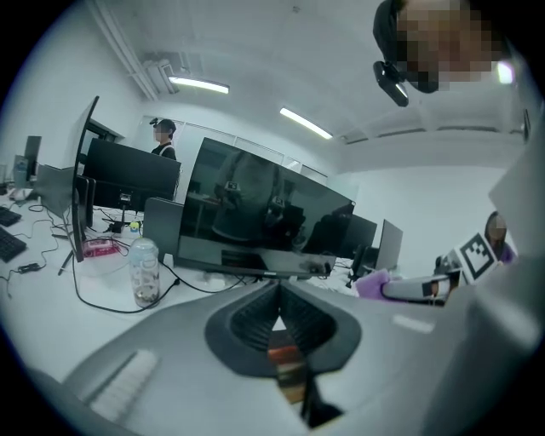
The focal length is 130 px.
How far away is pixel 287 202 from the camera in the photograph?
406 mm

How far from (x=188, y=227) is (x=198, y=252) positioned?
8.0 centimetres

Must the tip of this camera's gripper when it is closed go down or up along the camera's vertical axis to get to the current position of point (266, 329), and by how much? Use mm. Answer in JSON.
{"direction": "down", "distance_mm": 40}

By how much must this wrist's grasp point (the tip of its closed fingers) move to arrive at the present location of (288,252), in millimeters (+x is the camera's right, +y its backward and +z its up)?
(40, -338, -70)

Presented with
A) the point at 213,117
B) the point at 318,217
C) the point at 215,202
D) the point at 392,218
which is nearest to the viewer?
the point at 215,202

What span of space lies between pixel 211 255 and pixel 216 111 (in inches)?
130.82

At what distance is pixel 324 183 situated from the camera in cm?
358.0

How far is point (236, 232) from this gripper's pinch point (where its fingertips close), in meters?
0.286

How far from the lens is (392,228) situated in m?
0.779

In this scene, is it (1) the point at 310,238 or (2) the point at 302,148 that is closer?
(1) the point at 310,238

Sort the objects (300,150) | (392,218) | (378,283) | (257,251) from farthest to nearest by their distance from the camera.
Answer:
(300,150)
(392,218)
(257,251)
(378,283)

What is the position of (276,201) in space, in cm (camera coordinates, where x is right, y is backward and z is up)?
(0.4, -39.2, 5.2)

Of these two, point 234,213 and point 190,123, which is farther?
point 190,123

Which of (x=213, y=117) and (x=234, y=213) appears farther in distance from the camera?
(x=213, y=117)

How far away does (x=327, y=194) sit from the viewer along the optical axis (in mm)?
459

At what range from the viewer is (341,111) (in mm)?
2204

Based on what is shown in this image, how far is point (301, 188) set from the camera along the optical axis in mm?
414

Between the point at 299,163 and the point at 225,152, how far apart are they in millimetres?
3202

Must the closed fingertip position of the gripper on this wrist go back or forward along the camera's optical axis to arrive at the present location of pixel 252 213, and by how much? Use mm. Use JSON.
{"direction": "forward", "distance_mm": 264}

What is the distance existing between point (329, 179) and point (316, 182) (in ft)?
12.330

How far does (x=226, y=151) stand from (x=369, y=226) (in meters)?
1.270

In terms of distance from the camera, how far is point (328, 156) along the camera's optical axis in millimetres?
3376

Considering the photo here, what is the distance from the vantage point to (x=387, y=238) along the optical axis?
2.421 ft

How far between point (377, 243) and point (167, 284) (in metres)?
3.049

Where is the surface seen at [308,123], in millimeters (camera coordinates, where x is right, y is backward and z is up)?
(690, -2241, 1932)

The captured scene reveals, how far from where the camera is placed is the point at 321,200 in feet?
1.491

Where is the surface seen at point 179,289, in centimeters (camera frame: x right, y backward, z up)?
(-31.2, -33.1, -23.5)
